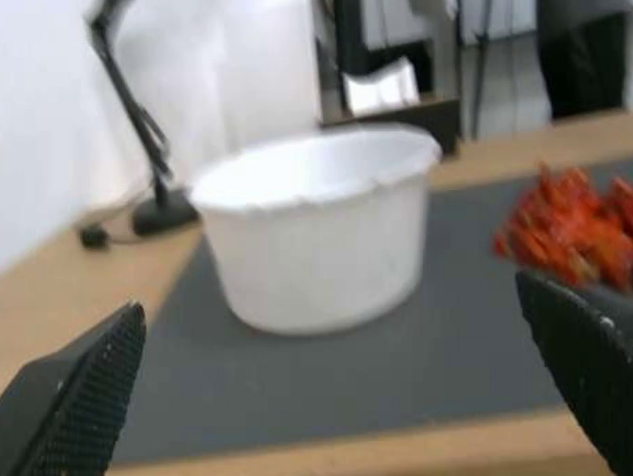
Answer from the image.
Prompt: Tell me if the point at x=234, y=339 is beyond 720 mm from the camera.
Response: No

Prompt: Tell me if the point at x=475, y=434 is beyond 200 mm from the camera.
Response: Yes

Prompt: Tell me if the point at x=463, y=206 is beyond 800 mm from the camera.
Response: No

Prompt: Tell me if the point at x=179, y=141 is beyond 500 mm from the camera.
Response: Yes

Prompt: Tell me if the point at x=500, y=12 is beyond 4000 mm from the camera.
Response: No

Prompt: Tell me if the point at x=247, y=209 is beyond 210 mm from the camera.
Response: Yes

